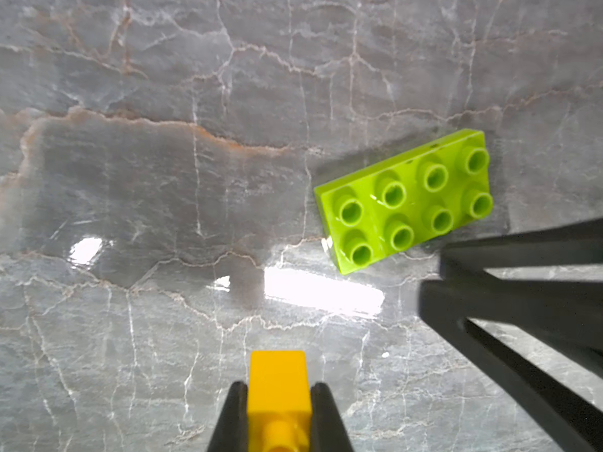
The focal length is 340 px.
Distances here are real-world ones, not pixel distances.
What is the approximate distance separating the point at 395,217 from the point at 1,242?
0.133 m

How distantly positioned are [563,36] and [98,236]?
7.16 inches

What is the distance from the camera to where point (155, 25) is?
0.096m

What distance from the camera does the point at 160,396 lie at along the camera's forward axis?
137 millimetres

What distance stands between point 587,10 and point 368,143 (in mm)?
95

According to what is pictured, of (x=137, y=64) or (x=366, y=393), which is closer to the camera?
(x=137, y=64)

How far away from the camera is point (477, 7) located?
0.121 m

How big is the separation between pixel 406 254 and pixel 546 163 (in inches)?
2.70

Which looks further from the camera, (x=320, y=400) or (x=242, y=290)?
(x=242, y=290)

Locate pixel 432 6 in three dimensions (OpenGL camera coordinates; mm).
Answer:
(44, 70, -117)

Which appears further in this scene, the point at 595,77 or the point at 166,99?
the point at 595,77

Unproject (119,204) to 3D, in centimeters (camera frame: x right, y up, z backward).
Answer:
(-6.1, 0.7, -10.9)

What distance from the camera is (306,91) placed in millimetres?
114

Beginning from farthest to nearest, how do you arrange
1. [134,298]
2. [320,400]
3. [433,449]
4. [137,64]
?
[433,449], [134,298], [137,64], [320,400]

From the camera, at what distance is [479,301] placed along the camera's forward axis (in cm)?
11.0

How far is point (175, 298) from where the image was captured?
0.125 m

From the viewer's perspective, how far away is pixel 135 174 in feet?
0.354

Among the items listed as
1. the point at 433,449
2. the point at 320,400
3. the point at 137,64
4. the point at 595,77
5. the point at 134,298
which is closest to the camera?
the point at 320,400

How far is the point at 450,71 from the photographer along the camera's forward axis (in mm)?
126

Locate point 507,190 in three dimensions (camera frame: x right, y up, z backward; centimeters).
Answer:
(8.5, 1.4, -14.9)

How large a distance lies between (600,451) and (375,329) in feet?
0.242

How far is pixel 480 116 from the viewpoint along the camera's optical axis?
13.5 cm

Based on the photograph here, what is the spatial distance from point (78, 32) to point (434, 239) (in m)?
0.143
